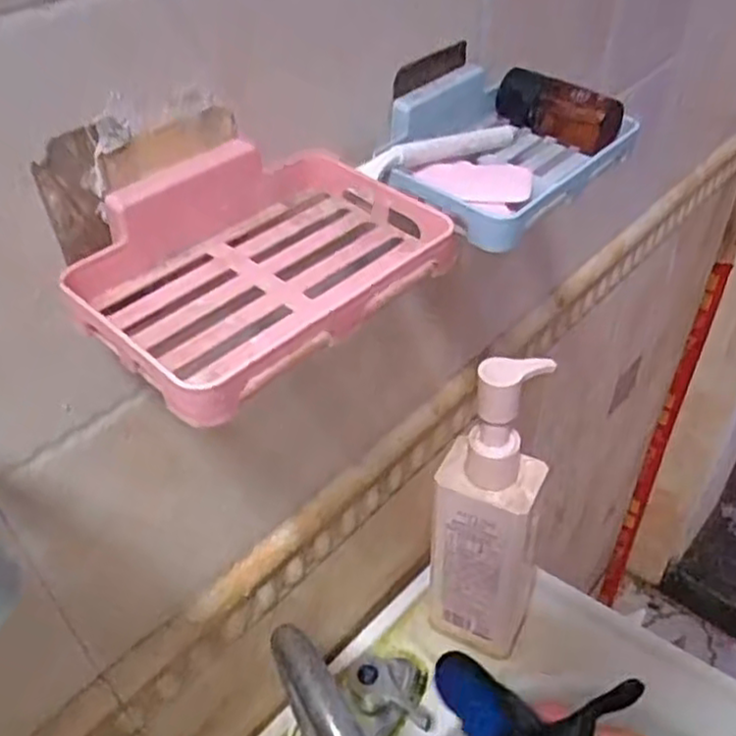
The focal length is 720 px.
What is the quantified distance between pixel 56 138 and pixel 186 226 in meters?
0.057

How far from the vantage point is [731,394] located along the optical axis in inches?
44.36

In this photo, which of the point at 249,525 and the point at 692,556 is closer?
the point at 249,525

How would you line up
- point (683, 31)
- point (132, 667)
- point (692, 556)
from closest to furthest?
point (132, 667), point (683, 31), point (692, 556)

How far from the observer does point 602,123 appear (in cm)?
34.9

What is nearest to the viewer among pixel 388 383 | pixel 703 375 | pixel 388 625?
pixel 388 383

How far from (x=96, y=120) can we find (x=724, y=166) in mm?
771

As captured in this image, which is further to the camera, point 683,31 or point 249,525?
point 683,31

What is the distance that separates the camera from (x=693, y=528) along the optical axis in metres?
1.312

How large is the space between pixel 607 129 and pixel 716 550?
1246 mm

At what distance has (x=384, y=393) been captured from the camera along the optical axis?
1.512 ft

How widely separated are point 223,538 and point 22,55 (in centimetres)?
26.4

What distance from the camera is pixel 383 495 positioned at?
51.1 centimetres

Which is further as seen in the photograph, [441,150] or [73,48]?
[441,150]

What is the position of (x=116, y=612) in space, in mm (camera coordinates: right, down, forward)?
(-124, 120, 352)

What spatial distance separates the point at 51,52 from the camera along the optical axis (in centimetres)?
21.2

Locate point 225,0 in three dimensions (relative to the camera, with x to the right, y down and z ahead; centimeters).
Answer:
(-5.0, -12.9, 25.1)

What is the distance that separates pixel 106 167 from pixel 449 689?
380 mm

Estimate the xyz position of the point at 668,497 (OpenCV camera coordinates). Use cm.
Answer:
(53.2, 22.8, 126.6)

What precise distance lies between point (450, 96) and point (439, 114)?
12 millimetres

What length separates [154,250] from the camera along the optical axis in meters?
0.263

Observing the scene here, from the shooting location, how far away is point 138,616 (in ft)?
1.200

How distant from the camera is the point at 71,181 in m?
0.235
